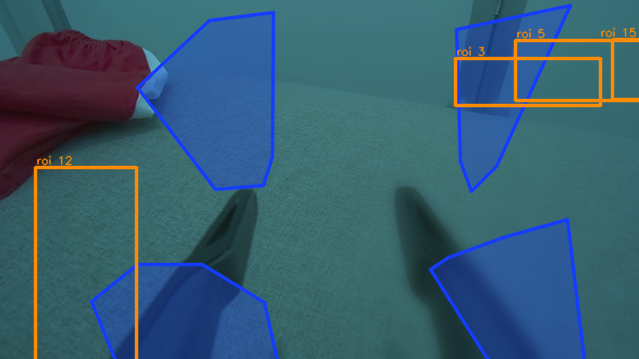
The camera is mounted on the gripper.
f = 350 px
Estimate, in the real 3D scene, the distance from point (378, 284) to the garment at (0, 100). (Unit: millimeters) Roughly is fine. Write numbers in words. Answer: Two hundred sixty-four millimetres
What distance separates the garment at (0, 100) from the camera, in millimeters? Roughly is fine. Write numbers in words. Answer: Two hundred twenty millimetres
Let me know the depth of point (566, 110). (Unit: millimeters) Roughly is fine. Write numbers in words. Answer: Five hundred sixteen millimetres
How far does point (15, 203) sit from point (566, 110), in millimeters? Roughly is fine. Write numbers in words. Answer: Six hundred forty-five millimetres
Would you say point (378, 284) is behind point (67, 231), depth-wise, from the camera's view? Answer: No
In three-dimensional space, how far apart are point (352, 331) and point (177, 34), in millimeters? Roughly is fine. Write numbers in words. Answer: Six hundred eighty-five millimetres
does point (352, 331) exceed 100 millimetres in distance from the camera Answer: Yes
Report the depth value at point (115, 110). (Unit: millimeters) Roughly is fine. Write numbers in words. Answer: Two hundred forty-eight millimetres
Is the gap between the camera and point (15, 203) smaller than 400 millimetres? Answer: Yes
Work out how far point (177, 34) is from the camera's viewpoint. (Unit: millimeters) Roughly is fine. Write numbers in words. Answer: Six hundred sixty-two millimetres
